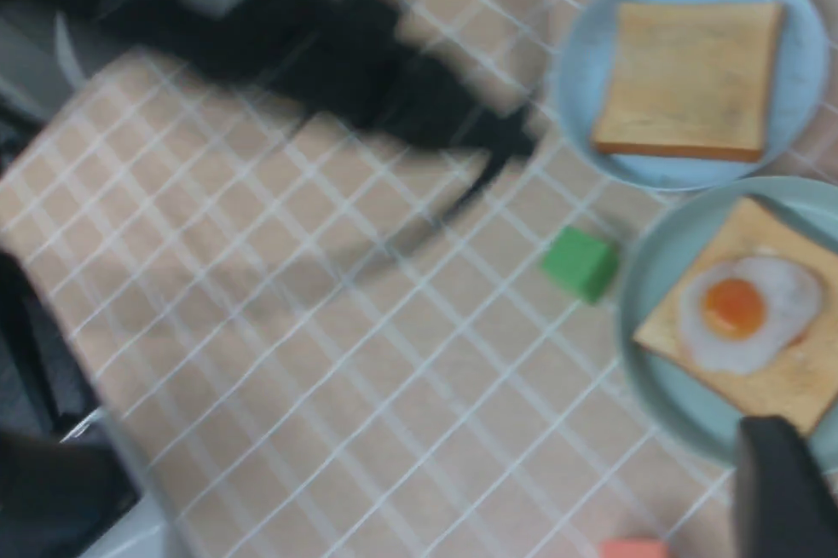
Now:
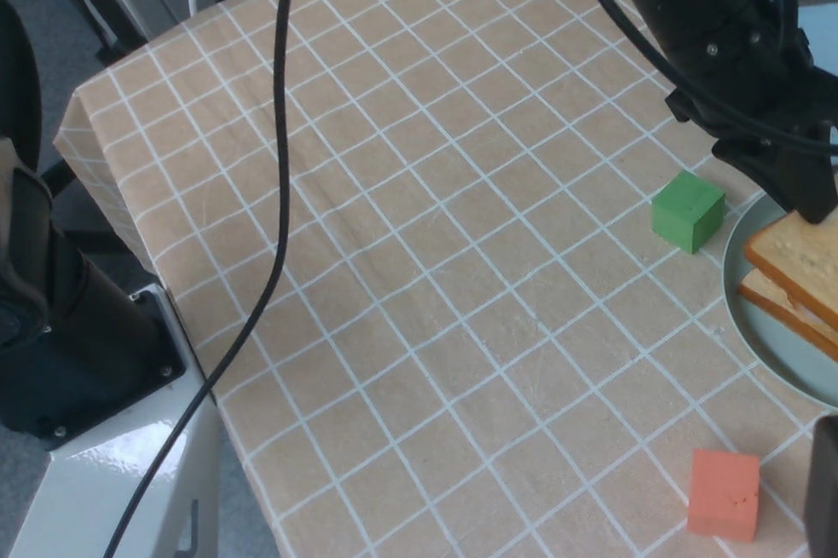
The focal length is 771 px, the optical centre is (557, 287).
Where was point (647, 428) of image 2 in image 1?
[565, 505]
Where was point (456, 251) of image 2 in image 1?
[365, 333]
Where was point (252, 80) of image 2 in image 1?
[146, 162]
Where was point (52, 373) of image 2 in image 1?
[15, 544]
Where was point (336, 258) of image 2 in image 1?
[256, 356]
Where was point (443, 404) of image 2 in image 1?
[375, 500]
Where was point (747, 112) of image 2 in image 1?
moved
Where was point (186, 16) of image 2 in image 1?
[76, 85]
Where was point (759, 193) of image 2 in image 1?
[653, 223]
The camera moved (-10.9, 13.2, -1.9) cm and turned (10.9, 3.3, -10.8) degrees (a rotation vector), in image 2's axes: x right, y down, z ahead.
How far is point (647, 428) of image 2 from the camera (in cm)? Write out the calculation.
Same point in image 1: (565, 505)
Lens distortion: small
Without the rotation = (565, 505) rotated by (-10.9, -3.3, 10.8) degrees = (461, 668)
Shift in y = 668 - 428 = 240 px
Pixels from centre = 668 - 287 = 381 px
Depth = (focal length * move down - pixels from centre * move ahead) / shift = (771 * 13.2 - 381 * (-1.9)) / 240 = (10177.2 - (-723.9)) / 240 = 10901.1 / 240 = 45.4 cm
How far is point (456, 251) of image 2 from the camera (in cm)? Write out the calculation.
Same point in image 1: (365, 333)
Lens distortion: small
Without the rotation = (365, 333) rotated by (-10.9, -3.3, 10.8) degrees = (292, 442)
Shift in y = 442 - 251 = 191 px
Pixels from centre = 442 - 287 = 155 px
Depth = (focal length * move down - pixels from centre * move ahead) / shift = (771 * 13.2 - 155 * (-1.9)) / 191 = (10177.2 - (-294.5)) / 191 = 10471.7 / 191 = 54.8 cm
